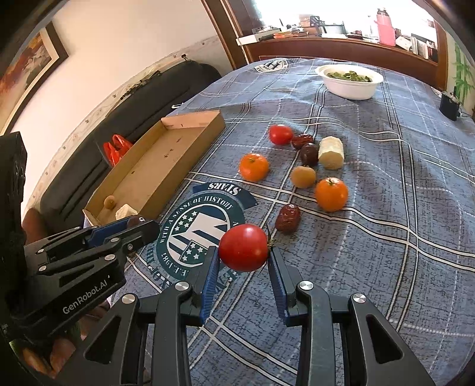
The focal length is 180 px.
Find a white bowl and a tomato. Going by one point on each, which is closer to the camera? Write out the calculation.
White bowl: pixel (353, 90), depth ≈ 24.7 cm
Tomato: pixel (243, 249), depth ≈ 10.6 cm
Comparison: 10.6 < 24.7
Closer: tomato
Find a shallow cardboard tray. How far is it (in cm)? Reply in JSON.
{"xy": [145, 178], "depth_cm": 31.9}
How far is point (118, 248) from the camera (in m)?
0.098
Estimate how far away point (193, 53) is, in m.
1.135
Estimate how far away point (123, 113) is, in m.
0.963
